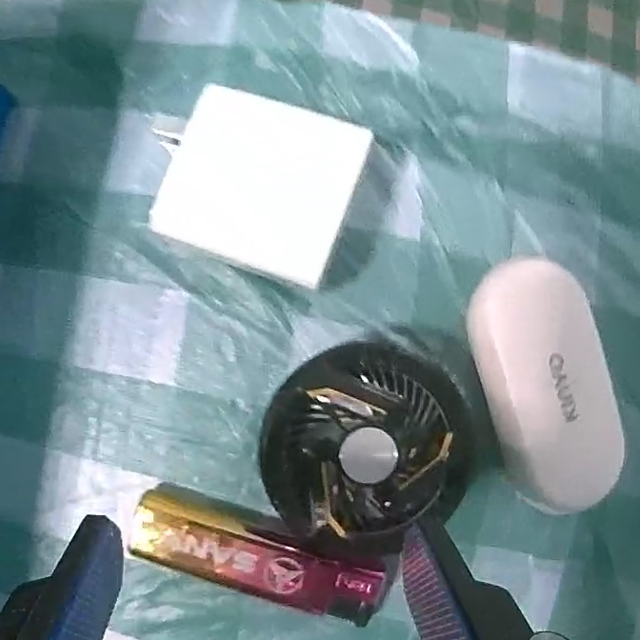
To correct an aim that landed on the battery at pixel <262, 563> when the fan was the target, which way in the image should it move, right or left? right
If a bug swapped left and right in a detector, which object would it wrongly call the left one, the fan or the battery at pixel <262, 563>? the fan
